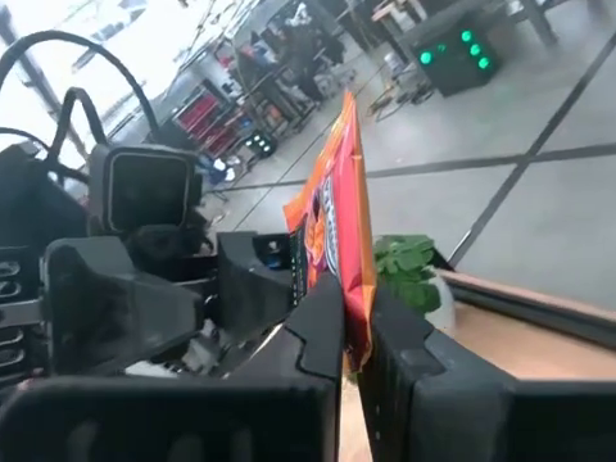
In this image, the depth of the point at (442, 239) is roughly 2.03m.
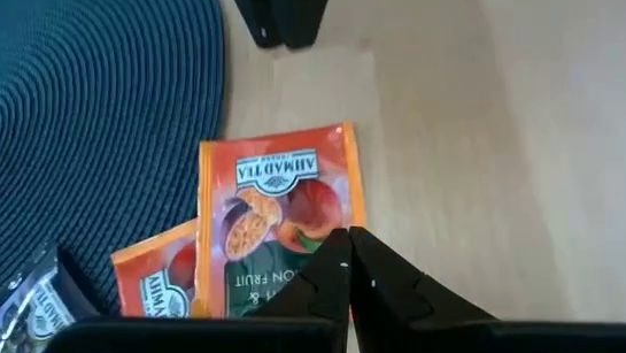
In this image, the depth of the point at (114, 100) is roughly 0.21m.
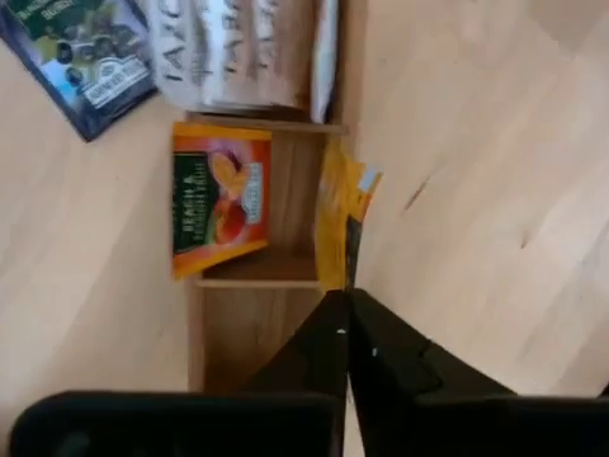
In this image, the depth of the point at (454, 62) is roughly 0.24m.
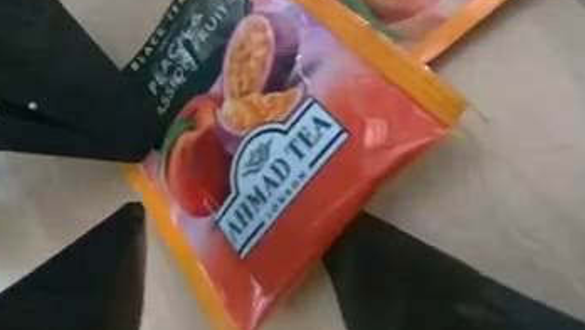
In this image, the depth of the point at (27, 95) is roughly 0.11m.
